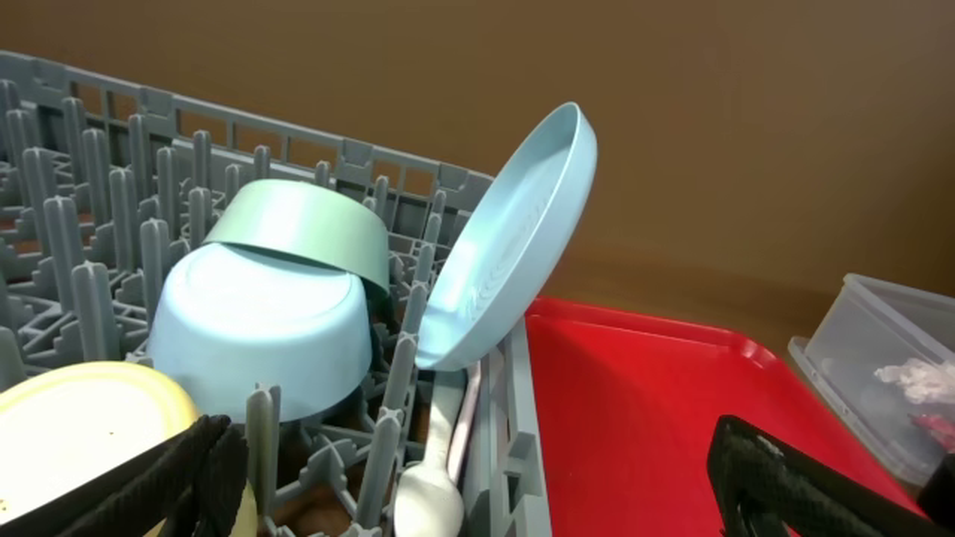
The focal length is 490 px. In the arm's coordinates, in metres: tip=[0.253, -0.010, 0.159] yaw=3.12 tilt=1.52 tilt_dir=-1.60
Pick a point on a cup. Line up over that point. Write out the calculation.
Cup: at (82, 433)
Where the gripper would land: below the picture
Offset right in the picture ≈ -0.095 m
Offset up in the picture ≈ 0.023 m
Picture right, in the arm's axes = (cos(yaw), sin(yaw)) = (cos(3.12), sin(3.12)) = (-1.000, 0.022)
Picture up, in the arm's axes = (-sin(yaw), cos(yaw)) = (-0.022, -1.000)
Move = offset right * picture right + offset up * picture up = -0.095 * (-1.000, 0.022) + 0.023 * (-0.022, -1.000) = (0.094, -0.025) m
Goal = tip + move = (0.253, -0.010) + (0.094, -0.025) = (0.347, -0.035) m
Distance to move = sqrt(0.094^2 + (-0.025)^2) = 0.097 m
Already lined up (within 0.02 m)? 0.097 >= 0.02, so no
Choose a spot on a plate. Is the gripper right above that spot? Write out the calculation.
Plate: at (508, 231)
Where the gripper would land: below the picture
Offset right in the picture ≈ 0.039 m
Offset up in the picture ≈ 0.260 m
Picture right, in the arm's axes = (cos(yaw), sin(yaw)) = (cos(3.12), sin(3.12)) = (-1.000, 0.022)
Picture up, in the arm's axes = (-sin(yaw), cos(yaw)) = (-0.022, -1.000)
Move = offset right * picture right + offset up * picture up = 0.039 * (-1.000, 0.022) + 0.260 * (-0.022, -1.000) = (-0.045, -0.259) m
Goal = tip + move = (0.253, -0.010) + (-0.045, -0.259) = (0.208, -0.269) m
Distance to move = sqrt((-0.045)^2 + (-0.259)^2) = 0.263 m
Lined up (within 0.02 m)? 0.263 >= 0.02, so no
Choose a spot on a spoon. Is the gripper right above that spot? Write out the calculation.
Spoon: at (433, 485)
Where the gripper would land: below the picture
Offset right in the picture ≈ 0.010 m
Offset up in the picture ≈ 0.077 m
Picture right, in the arm's axes = (cos(yaw), sin(yaw)) = (cos(3.12), sin(3.12)) = (-1.000, 0.022)
Picture up, in the arm's axes = (-sin(yaw), cos(yaw)) = (-0.022, -1.000)
Move = offset right * picture right + offset up * picture up = 0.010 * (-1.000, 0.022) + 0.077 * (-0.022, -1.000) = (-0.012, -0.077) m
Goal = tip + move = (0.253, -0.010) + (-0.012, -0.077) = (0.241, -0.087) m
Distance to move = sqrt((-0.012)^2 + (-0.077)^2) = 0.078 m
Lined up (within 0.02 m)? 0.078 >= 0.02, so no
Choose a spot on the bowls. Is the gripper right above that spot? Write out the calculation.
Bowls: at (269, 322)
Where the gripper would land: below the picture
Offset right in the picture ≈ -0.080 m
Offset up in the picture ≈ 0.118 m
Picture right, in the arm's axes = (cos(yaw), sin(yaw)) = (cos(3.12), sin(3.12)) = (-1.000, 0.022)
Picture up, in the arm's axes = (-sin(yaw), cos(yaw)) = (-0.022, -1.000)
Move = offset right * picture right + offset up * picture up = -0.080 * (-1.000, 0.022) + 0.118 * (-0.022, -1.000) = (0.077, -0.120) m
Goal = tip + move = (0.253, -0.010) + (0.077, -0.120) = (0.330, -0.130) m
Distance to move = sqrt(0.077^2 + (-0.120)^2) = 0.143 m
Lined up (within 0.02 m)? 0.143 >= 0.02, so no
